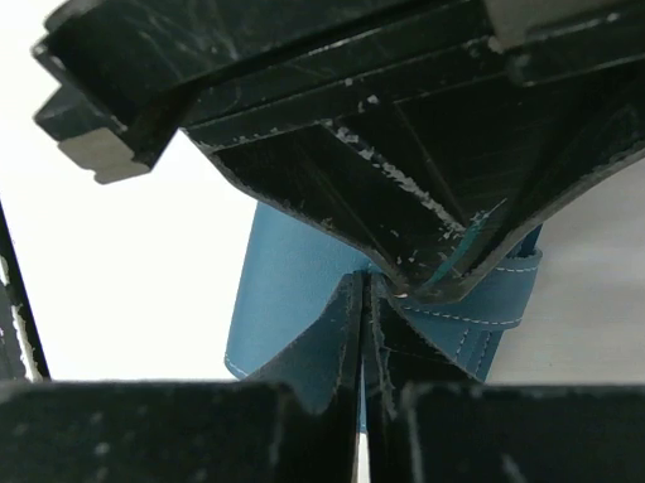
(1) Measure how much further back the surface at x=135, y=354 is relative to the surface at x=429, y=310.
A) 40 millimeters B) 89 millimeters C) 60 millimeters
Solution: C
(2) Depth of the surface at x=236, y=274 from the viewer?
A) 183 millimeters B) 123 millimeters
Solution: A
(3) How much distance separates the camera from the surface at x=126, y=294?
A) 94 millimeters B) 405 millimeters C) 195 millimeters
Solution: C
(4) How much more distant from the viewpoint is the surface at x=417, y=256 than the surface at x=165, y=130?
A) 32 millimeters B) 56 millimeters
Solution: B
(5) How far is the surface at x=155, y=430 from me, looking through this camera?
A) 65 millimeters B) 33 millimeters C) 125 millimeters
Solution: B
